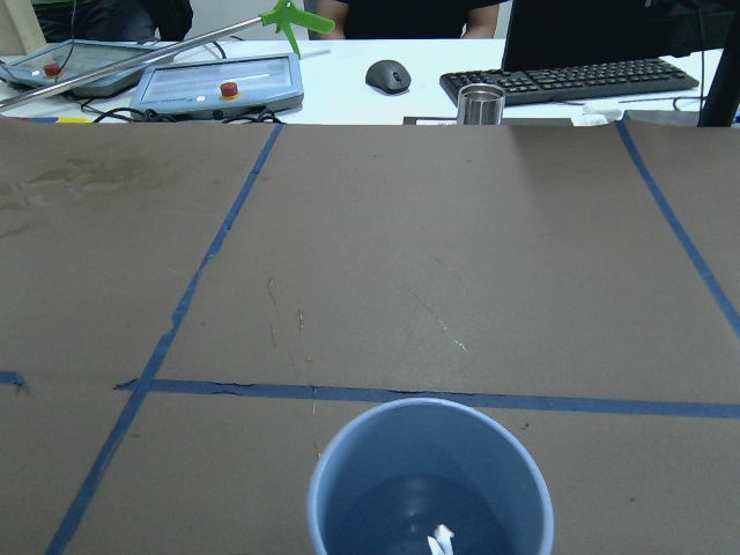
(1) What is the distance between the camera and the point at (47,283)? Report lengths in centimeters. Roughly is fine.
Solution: 43 cm, roughly.
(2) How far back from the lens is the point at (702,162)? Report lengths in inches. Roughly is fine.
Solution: Depth: 22 in.
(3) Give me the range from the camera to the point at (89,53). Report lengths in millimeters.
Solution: Around 1119 mm.
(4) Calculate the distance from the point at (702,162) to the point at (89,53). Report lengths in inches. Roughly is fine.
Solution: Around 45 in, point to point.
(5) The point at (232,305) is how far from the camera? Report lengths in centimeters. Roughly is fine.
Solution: About 40 cm from the camera.
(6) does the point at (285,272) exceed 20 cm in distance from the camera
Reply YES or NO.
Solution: YES
